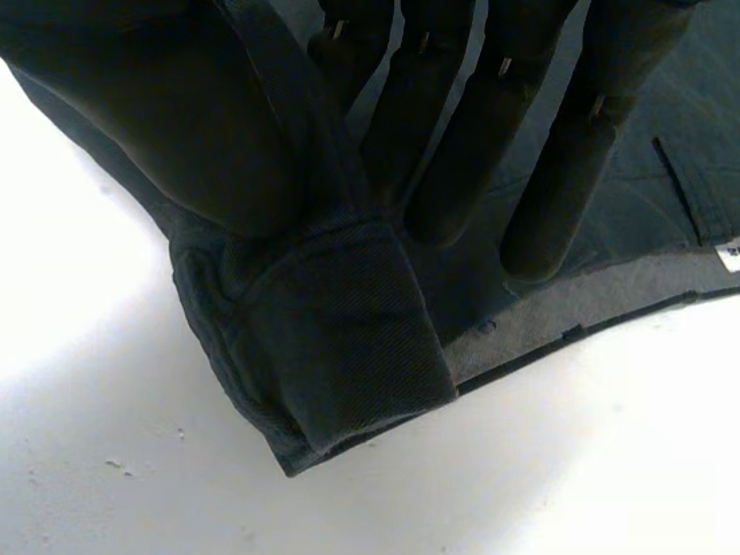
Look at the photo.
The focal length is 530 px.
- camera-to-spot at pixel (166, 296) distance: 14.9cm
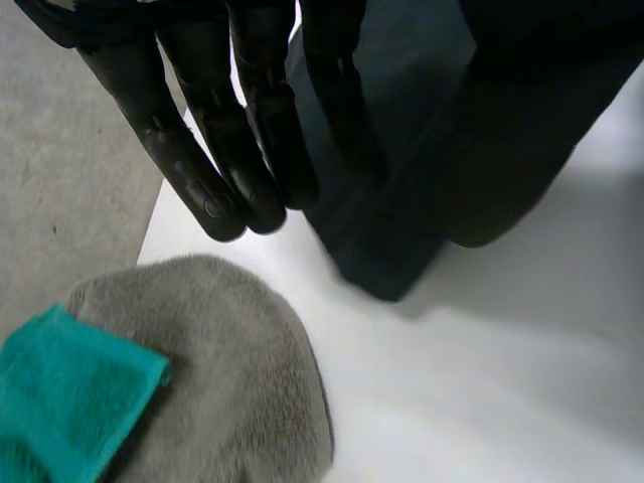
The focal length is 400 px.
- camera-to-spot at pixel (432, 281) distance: 18.0cm
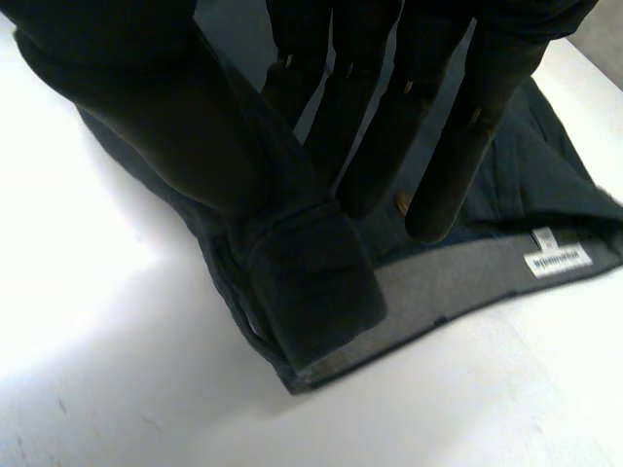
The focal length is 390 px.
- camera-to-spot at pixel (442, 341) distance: 21.8cm
